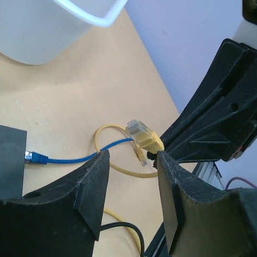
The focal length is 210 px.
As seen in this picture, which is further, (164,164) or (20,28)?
(20,28)

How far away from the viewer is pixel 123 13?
712mm

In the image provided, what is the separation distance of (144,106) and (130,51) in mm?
192

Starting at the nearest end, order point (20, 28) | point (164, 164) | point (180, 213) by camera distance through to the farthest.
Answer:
point (180, 213) → point (164, 164) → point (20, 28)

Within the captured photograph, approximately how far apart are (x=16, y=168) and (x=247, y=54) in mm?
257

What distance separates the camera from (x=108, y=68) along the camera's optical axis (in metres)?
0.507

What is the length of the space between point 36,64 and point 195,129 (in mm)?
291

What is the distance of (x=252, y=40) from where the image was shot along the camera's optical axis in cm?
17.1

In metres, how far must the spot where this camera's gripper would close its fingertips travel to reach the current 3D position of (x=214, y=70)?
0.102

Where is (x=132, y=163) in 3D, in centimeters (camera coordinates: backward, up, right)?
(-43.4, -7.2, 0.8)

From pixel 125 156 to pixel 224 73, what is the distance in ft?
0.943

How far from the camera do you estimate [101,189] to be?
12.0 cm

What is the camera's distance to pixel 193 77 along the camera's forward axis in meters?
0.717

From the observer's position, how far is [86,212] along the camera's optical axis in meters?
0.088

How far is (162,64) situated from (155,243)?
0.587 metres

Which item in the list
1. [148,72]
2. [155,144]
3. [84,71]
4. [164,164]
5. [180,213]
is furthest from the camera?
[148,72]

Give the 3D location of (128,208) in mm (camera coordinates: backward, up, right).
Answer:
(-375, -145, 0)

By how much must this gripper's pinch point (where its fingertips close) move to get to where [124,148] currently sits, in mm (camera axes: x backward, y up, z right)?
(-284, -24, -11)

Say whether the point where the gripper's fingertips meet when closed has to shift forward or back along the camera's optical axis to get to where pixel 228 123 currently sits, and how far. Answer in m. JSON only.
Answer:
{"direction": "forward", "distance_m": 0.033}

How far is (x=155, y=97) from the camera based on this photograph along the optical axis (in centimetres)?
64.0

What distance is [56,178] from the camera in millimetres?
298

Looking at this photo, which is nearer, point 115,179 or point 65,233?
point 65,233

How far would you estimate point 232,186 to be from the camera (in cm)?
75.2

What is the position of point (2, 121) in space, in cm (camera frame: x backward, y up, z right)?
(-27.5, 0.8, -15.9)

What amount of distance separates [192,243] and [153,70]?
0.696 metres

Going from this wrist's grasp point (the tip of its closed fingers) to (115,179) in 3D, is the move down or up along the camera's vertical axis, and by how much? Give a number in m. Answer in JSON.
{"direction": "down", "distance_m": 0.074}

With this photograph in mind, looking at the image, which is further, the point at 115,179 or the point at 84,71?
the point at 84,71
